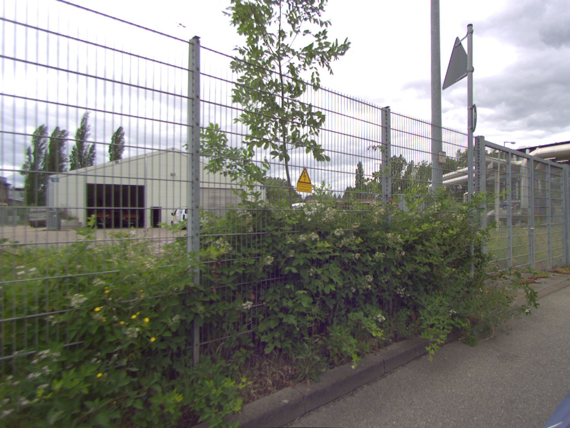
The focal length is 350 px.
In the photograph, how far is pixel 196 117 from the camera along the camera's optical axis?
2.69 meters

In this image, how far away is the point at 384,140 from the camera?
14.2ft

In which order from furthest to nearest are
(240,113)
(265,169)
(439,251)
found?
(439,251) → (265,169) → (240,113)

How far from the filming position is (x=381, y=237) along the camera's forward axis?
387 cm

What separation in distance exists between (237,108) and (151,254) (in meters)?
1.54

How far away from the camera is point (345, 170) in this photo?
3758mm

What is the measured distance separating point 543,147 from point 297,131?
25432mm

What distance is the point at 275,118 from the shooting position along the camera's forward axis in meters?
3.37

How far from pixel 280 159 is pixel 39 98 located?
1804mm

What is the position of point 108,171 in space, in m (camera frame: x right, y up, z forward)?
(-1.13, 0.26, 2.33)

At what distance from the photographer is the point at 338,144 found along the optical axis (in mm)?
3544

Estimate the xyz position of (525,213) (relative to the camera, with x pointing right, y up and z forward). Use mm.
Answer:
(5045, 20, 7171)

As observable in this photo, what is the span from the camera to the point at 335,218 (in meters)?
3.71

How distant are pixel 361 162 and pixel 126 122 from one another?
7.98 feet

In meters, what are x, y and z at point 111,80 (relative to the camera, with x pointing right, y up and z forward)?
(-1.11, 0.83, 2.33)

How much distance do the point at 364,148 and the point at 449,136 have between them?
85.2 inches

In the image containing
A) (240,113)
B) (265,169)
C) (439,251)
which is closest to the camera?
(240,113)

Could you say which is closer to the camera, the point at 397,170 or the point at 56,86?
the point at 56,86

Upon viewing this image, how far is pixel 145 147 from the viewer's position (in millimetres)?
2442

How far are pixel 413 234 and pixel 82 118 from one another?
316 centimetres

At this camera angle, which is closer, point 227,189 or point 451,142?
point 451,142

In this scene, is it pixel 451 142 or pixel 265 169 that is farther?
pixel 451 142

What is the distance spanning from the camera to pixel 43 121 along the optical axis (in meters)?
2.11
